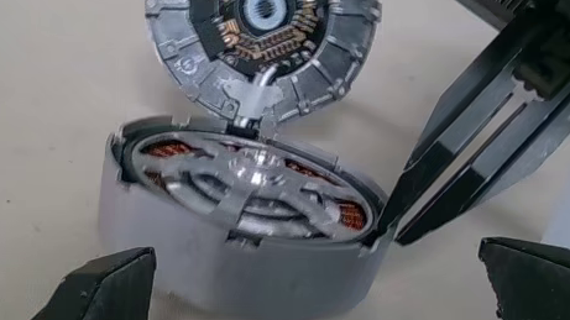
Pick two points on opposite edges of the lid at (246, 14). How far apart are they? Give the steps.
Actual span ≈ 8.3 cm
Endpoints: (146, 14), (380, 14)
Span in the image = 380 − 146 = 234 px
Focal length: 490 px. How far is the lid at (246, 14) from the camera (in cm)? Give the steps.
Depth = focal length × actual span ÷ span in the image = 490 × 8.3 ÷ 234 = 17.4 cm
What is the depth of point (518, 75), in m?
0.143
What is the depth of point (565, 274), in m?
0.077
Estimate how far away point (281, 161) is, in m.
0.168
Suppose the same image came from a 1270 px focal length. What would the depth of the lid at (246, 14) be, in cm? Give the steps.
Depth = focal length × actual span ÷ span in the image = 1270 × 8.3 ÷ 234 = 45.0 cm
